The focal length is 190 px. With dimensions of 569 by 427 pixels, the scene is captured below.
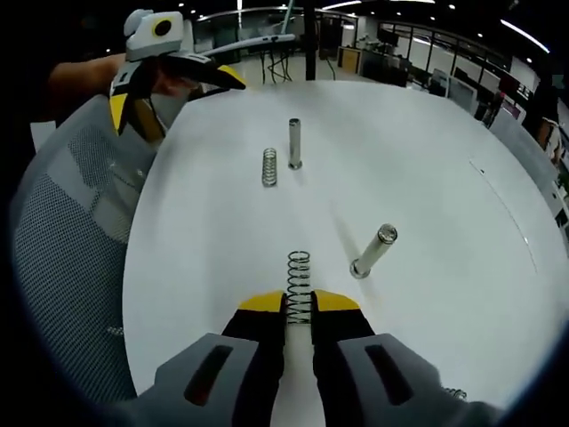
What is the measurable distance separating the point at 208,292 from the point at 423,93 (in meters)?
0.98

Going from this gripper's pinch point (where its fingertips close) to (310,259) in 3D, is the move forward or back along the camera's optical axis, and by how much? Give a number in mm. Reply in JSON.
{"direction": "forward", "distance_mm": 20}

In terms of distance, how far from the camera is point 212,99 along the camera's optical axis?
420 millimetres

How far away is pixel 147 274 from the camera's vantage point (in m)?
0.13

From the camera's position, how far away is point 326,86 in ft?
1.48

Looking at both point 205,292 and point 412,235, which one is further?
point 412,235

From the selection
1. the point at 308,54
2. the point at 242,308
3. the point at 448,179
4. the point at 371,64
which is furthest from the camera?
the point at 371,64

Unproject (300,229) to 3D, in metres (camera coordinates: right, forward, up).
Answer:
(0.007, 0.163, -0.017)

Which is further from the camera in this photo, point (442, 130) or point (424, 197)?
point (442, 130)

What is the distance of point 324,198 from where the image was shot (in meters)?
0.18

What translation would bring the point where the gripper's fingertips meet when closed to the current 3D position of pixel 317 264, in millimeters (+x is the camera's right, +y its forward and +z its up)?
(16, 17, 19)

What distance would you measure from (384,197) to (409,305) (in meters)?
0.11

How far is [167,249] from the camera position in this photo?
0.490 feet

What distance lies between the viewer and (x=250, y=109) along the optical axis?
0.34 m

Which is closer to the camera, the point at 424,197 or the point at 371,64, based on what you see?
the point at 424,197

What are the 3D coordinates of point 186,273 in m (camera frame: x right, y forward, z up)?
(-0.090, 0.136, -0.054)

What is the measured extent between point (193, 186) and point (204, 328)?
6.19 inches

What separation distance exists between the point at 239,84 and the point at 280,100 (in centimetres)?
19.5

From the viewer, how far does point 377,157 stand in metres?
0.23

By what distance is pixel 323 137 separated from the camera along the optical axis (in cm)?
26.0

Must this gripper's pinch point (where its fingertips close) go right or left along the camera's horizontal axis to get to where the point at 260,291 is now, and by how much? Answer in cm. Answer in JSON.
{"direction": "left", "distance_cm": 2.7}

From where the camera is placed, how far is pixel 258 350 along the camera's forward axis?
0.05m

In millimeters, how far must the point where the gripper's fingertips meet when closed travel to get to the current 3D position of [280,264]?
29

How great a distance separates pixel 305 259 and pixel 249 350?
9.9 cm

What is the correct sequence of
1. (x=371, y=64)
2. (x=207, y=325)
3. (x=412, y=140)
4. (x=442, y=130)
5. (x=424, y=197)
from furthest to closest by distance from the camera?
(x=371, y=64) → (x=442, y=130) → (x=412, y=140) → (x=424, y=197) → (x=207, y=325)

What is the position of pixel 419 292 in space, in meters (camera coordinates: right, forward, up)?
(0.106, 0.120, -0.069)

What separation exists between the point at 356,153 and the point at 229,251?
0.643 ft
